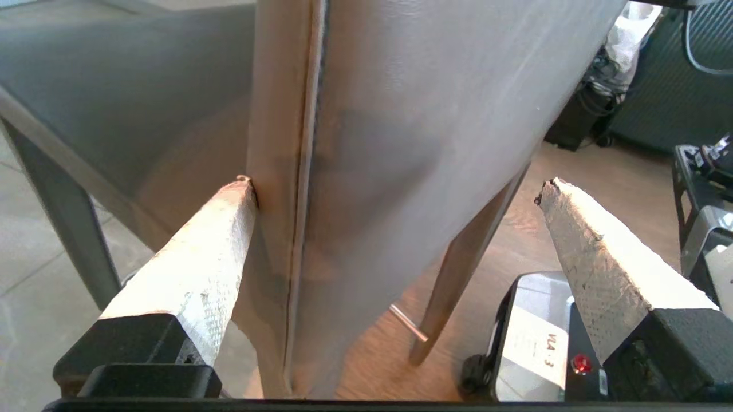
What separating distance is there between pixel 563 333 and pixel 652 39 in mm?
1253

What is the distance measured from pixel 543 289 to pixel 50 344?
886 mm

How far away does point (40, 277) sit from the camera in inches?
29.96

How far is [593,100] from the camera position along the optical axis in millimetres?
1287

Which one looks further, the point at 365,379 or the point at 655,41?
the point at 655,41

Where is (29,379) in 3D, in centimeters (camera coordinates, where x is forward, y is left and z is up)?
(61.9, 57.7, -28.7)

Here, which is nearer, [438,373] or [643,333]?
[643,333]

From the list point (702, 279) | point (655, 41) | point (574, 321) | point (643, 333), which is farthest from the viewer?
point (655, 41)

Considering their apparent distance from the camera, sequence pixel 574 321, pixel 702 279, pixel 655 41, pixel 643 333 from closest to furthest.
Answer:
1. pixel 643 333
2. pixel 702 279
3. pixel 574 321
4. pixel 655 41

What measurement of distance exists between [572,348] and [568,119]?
106.2 cm

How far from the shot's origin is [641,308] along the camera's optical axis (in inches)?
3.28

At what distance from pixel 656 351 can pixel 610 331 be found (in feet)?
0.046

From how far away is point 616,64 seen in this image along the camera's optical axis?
1.276 meters

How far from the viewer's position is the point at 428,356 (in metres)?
0.789

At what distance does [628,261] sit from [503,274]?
957 millimetres

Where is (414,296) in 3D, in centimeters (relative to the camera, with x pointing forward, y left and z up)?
(90.3, -11.4, -20.8)

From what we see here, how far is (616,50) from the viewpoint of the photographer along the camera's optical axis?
1272 mm

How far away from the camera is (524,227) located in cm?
113.8

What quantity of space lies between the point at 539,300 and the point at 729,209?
27.4cm

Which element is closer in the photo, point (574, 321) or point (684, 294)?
point (684, 294)

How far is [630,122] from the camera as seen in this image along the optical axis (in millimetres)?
1431

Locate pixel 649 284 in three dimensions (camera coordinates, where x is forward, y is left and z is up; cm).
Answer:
(8.6, -6.6, -1.7)

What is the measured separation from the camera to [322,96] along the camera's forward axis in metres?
0.092
